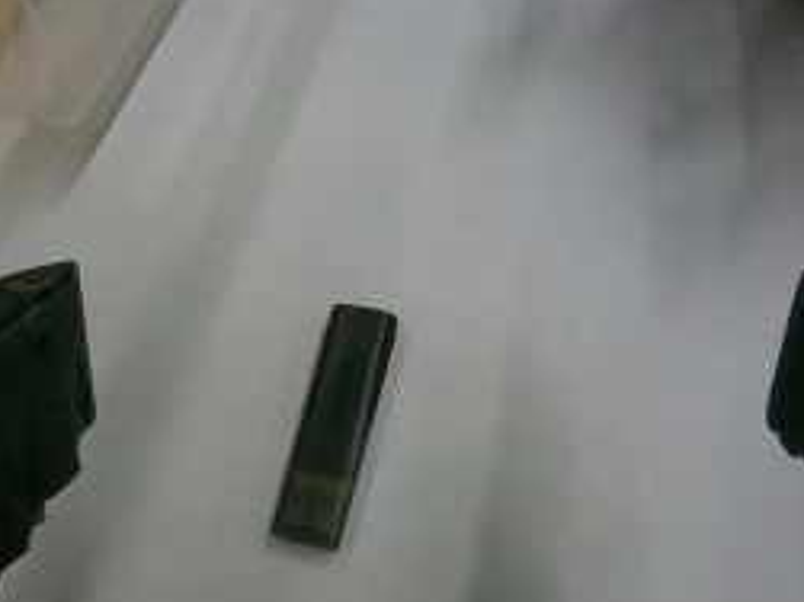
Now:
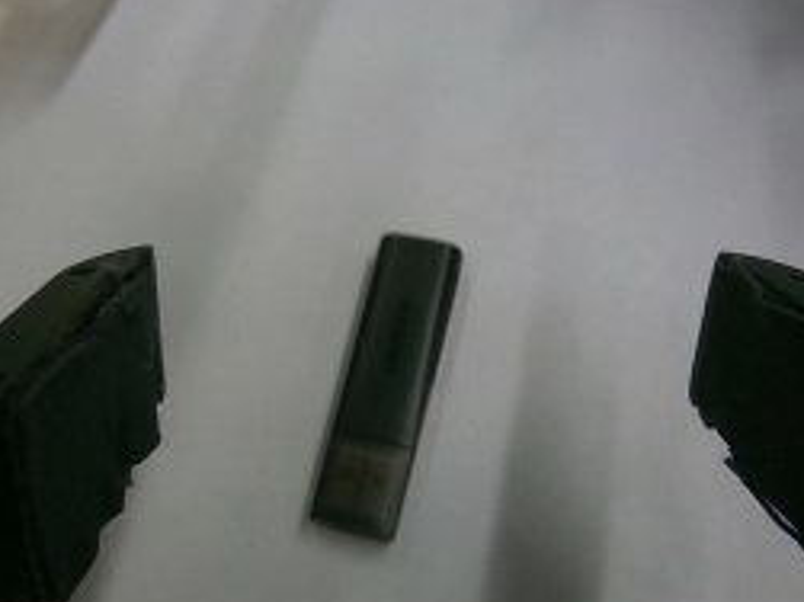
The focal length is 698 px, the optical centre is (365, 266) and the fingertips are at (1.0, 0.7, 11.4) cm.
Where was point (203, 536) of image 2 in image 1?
[188, 549]
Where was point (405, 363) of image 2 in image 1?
[349, 409]
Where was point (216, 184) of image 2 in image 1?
[201, 265]
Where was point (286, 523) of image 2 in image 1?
[255, 537]
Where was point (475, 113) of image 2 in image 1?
[416, 201]
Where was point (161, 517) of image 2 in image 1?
[155, 534]
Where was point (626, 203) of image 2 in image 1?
[537, 275]
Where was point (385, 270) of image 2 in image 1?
[335, 334]
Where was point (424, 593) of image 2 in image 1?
[372, 596]
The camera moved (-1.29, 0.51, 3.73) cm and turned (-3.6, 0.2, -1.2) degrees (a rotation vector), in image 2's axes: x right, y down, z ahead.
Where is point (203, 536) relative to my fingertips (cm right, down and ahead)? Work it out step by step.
Same point in image 1: (188, 549)
Lens distortion: small
Corrected for the turn = (188, 549) rotated by (3.6, -0.2, 1.2) degrees = (184, 496)
Parallax in y = 496 - 536 = -40 px
Pixels from centre = 496 - 266 = 230 px
Depth = (focal length · move down - pixels from centre · move ahead) / parallax = (698 · 0.51 - 230 · 3.73) / (-40) = (355.98 - 857.9) / (-40) = -501.92 / (-40) = 12.5 cm
Right of the camera = (x - centre x) · depth / focal length = (203 - 365) · 12.5 / 698 = -2.9 cm
Down from the camera = (y - centre y) · depth / focal length = (536 - 266) · 12.5 / 698 = 4.8 cm
From the fingertips = (right, down, depth) - fingertips = (-2.9, 4.8, 12.5) - (1.0, 0.7, 11.4) = (-3.9, 4.1, 1.1) cm
Is that point where the fingertips would close? no
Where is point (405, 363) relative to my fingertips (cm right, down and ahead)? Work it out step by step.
Same point in image 1: (349, 409)
Lens distortion: small
Corrected for the turn = (349, 409) rotated by (3.6, -0.2, 1.2) degrees = (344, 363)
Parallax in x = 344 - 405 = -61 px
Pixels from centre = 344 - 365 = -21 px
Depth = (focal length · move right - pixels from centre · move ahead) / parallax = (698 · (-1.29) - (-21) · 3.73) / (-61) = (-900.42 - (-78.33)) / (-61) = -822.09 / (-61) = 13.5 cm
Right of the camera = (x - centre x) · depth / focal length = (405 - 365) · 13.5 / 698 = 0.8 cm
Down from the camera = (y - centre y) · depth / focal length = (363 - 266) · 13.5 / 698 = 1.9 cm
From the fingertips = (right, down, depth) - fingertips = (0.8, 1.9, 13.5) - (1.0, 0.7, 11.4) = (-0.2, 1.2, 2.1) cm
Is that point where the fingertips would close? no
